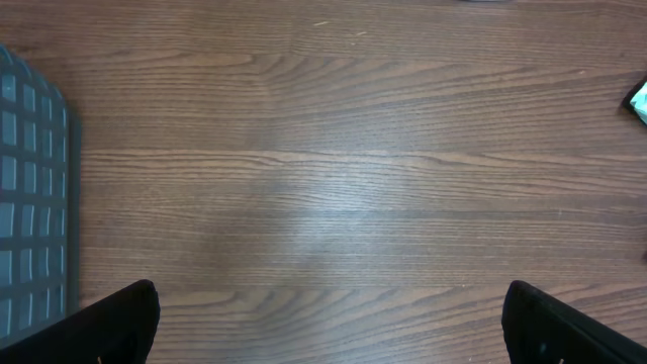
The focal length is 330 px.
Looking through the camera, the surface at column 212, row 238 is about 37.7 cm away.
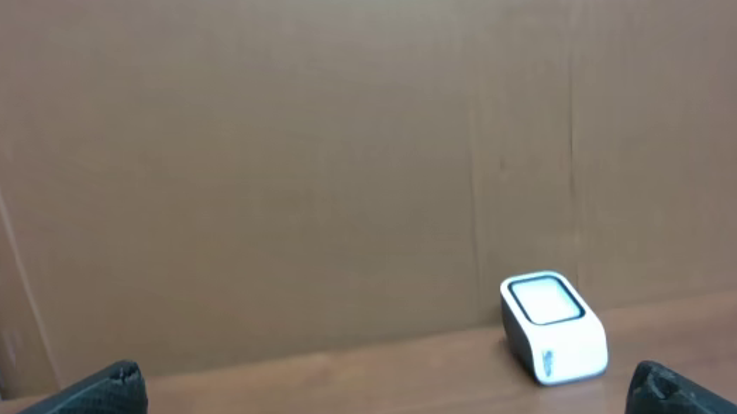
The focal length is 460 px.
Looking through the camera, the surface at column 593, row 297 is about 67.7 cm away.
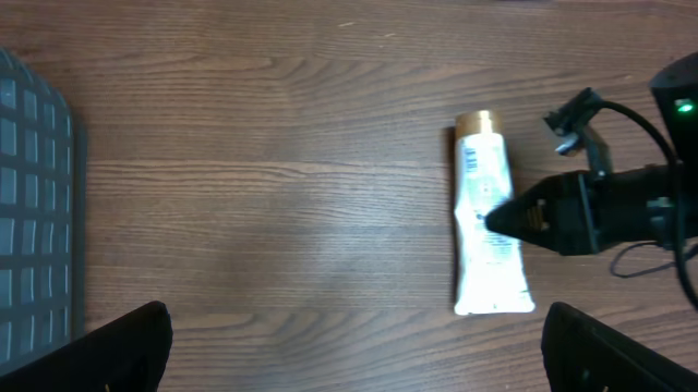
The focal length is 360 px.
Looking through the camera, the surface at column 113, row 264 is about 36.7 cm away.
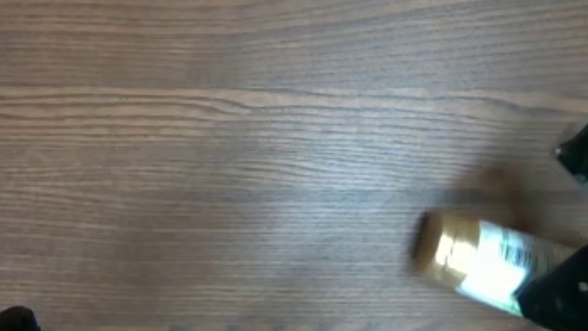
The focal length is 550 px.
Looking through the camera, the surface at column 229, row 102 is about 39.5 cm away.
